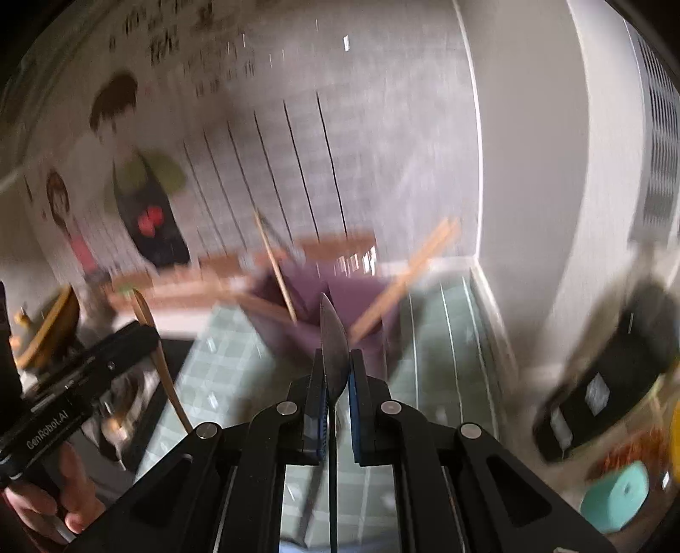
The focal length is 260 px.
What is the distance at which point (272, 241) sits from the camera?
1.246 ft

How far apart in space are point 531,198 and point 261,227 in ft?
1.114

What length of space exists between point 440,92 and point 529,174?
145 mm

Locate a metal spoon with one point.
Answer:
[334,327]

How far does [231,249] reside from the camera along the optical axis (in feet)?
1.311

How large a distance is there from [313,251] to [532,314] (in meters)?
0.296

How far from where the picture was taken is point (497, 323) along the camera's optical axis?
0.262 m

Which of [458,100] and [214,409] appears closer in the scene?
[458,100]

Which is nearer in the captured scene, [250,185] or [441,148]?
[441,148]

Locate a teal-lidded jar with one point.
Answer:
[616,498]

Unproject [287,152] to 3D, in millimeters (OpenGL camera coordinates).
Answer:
(-64, 170, -289)

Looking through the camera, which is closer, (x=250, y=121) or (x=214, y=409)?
(x=250, y=121)

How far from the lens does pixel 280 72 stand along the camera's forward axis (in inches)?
8.69

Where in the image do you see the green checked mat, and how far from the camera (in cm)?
(446, 323), 32.8 cm

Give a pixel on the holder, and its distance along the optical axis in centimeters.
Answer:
(370,306), 29.3 centimeters

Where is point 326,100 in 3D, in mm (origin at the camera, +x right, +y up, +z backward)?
(-14, 215, -242)

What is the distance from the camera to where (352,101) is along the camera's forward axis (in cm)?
24.1

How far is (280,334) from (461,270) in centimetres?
26.7

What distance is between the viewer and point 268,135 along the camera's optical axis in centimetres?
27.6

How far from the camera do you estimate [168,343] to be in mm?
424

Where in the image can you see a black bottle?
(611, 374)

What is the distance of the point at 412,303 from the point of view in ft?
1.235
